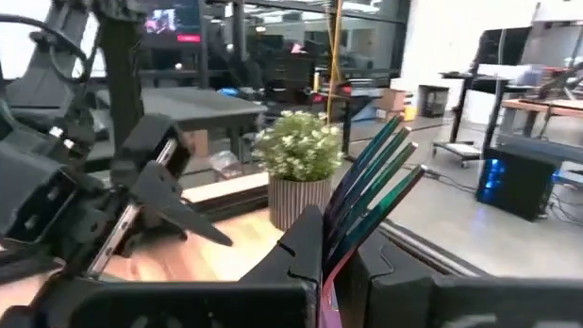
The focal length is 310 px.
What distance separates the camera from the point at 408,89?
5.54 metres

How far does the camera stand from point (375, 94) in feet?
10.59

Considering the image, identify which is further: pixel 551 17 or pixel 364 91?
pixel 551 17

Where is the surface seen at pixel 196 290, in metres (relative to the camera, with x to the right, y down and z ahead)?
(-0.011, 0.014, 0.034)

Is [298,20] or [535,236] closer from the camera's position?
[535,236]

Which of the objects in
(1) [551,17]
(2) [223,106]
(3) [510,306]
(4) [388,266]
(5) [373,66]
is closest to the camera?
(3) [510,306]

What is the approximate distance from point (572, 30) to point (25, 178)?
4715 mm

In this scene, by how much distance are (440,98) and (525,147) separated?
113.73 inches

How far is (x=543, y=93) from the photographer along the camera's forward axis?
2.82m

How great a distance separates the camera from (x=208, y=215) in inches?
25.56

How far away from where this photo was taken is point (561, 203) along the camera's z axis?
9.068ft

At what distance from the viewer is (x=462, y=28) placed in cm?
468.7

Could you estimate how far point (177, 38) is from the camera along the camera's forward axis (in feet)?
3.36

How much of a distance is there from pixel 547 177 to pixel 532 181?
0.11 m

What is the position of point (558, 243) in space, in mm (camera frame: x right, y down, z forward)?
(1964, 588, 2178)

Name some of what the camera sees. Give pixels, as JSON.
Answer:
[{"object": "blue handle", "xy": [372, 178]}]

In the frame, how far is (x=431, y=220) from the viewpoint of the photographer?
2469 mm

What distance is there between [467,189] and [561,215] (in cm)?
75.7
